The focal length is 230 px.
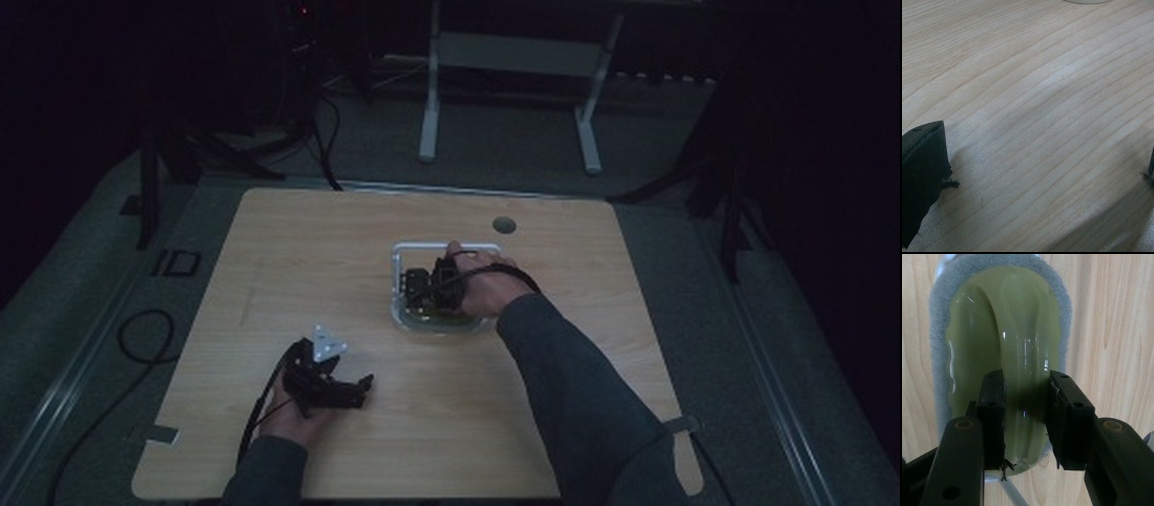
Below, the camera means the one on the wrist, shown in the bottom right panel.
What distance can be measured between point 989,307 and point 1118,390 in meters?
0.198

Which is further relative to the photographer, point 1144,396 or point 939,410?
point 1144,396

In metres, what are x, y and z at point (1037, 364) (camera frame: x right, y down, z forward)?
(0.003, -0.006, 0.097)

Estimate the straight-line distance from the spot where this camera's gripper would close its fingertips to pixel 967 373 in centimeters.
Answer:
2.9

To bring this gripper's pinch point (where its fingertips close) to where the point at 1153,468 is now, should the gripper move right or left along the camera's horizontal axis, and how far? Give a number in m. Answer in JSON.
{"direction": "right", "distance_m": 0.033}

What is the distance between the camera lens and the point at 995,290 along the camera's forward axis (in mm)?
92

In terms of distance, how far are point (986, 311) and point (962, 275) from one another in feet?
0.098

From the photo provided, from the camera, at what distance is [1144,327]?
244mm

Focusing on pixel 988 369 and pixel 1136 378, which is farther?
pixel 1136 378

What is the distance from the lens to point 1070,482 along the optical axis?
260mm

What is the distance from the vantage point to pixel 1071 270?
182mm

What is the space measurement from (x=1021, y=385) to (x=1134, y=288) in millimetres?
183

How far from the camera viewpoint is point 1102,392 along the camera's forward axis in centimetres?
24.1

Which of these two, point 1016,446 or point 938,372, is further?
point 938,372

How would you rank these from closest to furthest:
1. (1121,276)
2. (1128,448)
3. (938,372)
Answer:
(1128,448), (938,372), (1121,276)

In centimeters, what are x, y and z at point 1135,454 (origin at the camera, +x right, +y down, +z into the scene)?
(2.8, 1.9, 6.2)

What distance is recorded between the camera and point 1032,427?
0.104 metres

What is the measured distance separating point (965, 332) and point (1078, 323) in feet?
0.405

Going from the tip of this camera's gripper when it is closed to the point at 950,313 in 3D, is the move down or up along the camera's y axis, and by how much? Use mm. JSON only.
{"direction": "up", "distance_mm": 39}

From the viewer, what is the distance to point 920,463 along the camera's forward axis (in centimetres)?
6.2

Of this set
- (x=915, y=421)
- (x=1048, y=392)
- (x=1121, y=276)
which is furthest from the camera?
(x=1121, y=276)

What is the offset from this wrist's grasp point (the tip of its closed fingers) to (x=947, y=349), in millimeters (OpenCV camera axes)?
(-38, -23, 2)

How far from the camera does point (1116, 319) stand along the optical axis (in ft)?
0.728

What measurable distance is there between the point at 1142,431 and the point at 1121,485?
0.277m

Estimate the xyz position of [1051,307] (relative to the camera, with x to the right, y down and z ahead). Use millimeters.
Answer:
(10, -32, 103)

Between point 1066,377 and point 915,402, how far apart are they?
108 mm

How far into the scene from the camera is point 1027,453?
0.108m
